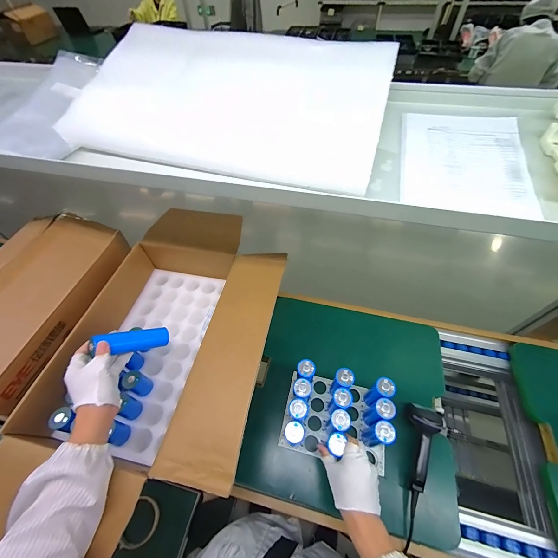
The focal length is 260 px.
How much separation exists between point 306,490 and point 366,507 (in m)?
0.193

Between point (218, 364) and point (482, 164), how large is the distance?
519 mm

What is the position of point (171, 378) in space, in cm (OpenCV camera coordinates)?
(-25.9, 23.9, 63.1)

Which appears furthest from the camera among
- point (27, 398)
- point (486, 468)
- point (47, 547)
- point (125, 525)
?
point (486, 468)

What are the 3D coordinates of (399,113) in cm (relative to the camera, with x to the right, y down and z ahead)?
(19.1, -26.0, 41.5)

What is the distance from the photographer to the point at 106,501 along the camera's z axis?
39.7cm

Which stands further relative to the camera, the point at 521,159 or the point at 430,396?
the point at 430,396

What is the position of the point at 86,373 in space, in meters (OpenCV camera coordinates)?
(-0.315, 0.155, 0.431)

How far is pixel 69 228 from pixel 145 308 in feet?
0.925

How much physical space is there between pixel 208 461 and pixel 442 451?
1.750 ft

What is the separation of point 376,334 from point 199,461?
60.6cm

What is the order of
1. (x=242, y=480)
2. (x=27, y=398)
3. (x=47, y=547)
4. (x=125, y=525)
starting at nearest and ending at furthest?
(x=47, y=547)
(x=125, y=525)
(x=27, y=398)
(x=242, y=480)

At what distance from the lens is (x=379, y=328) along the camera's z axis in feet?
2.716

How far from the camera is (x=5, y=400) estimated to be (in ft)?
1.784

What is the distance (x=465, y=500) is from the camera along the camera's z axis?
38.16 inches

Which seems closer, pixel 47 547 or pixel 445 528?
pixel 47 547

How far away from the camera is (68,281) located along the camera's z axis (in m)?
0.692

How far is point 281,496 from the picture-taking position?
1.866 feet

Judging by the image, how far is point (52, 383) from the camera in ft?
1.775

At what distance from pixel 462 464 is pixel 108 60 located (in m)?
1.581

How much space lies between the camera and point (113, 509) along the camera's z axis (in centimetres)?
39.6

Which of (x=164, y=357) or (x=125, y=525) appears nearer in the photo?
(x=125, y=525)

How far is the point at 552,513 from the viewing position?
0.565m
